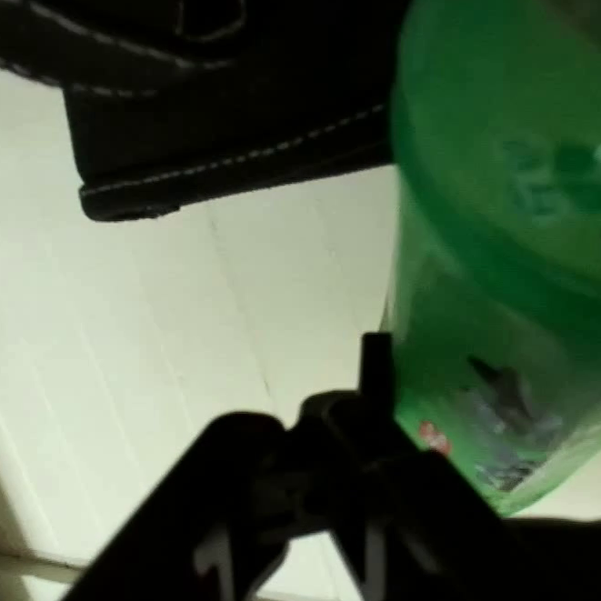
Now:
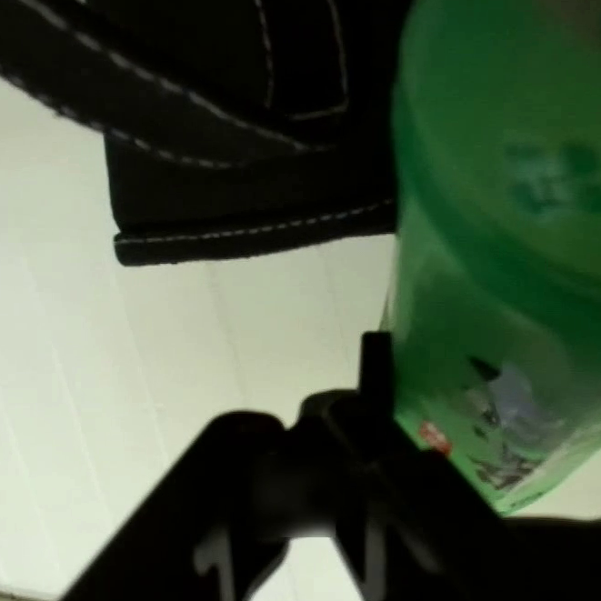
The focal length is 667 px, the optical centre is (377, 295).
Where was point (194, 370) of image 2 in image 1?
[212, 342]
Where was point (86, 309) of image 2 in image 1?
[108, 286]
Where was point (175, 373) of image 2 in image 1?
[195, 345]
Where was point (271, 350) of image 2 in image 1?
[284, 318]
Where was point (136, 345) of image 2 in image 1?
[157, 319]
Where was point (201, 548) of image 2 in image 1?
on the gripper
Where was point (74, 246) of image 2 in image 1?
[90, 224]
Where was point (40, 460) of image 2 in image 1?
[79, 436]
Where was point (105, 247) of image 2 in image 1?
hidden
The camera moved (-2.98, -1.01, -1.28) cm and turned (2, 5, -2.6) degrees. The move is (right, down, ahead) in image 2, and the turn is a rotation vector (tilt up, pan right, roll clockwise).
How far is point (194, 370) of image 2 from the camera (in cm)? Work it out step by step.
In image 1: (212, 342)
Lens distortion: small
With the camera's turn undone = (212, 342) rotated by (-2, -5, 2.6) degrees = (146, 358)
Shift in x = 146 - 194 = -48 px
Pixels from centre = 146 - 377 = -231 px
Depth = (focal length · move right - pixels from centre · move ahead) / shift = (667 · (-2.98) - (-231) · (-1.28)) / (-48) = (-1987.66 - 295.68) / (-48) = -2283.34 / (-48) = 47.6 cm
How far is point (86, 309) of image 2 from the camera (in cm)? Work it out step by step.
In image 1: (108, 286)
Lens distortion: small
With the camera's turn undone = (108, 286) rotated by (-2, -5, 2.6) degrees = (38, 295)
Shift in x = 38 - 86 = -48 px
Pixels from centre = 38 - 377 = -339 px
Depth = (focal length · move right - pixels from centre · move ahead) / shift = (667 · (-2.98) - (-339) · (-1.28)) / (-48) = (-1987.66 - 433.92) / (-48) = -2421.58 / (-48) = 50.4 cm
